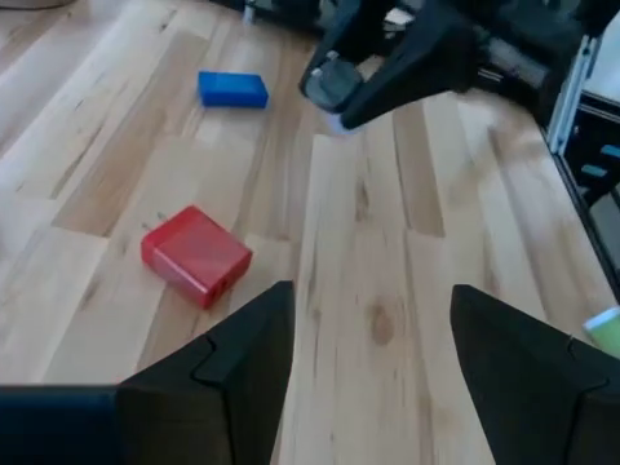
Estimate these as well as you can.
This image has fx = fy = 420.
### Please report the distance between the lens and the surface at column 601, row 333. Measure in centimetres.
I'd estimate 33.8cm.

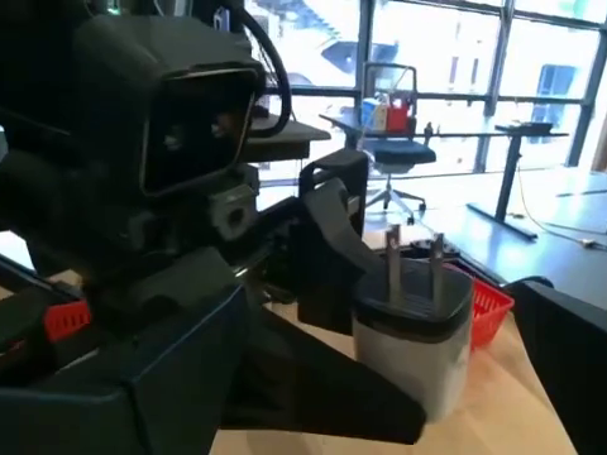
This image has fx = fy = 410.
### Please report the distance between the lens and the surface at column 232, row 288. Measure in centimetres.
I'd estimate 10.3cm.

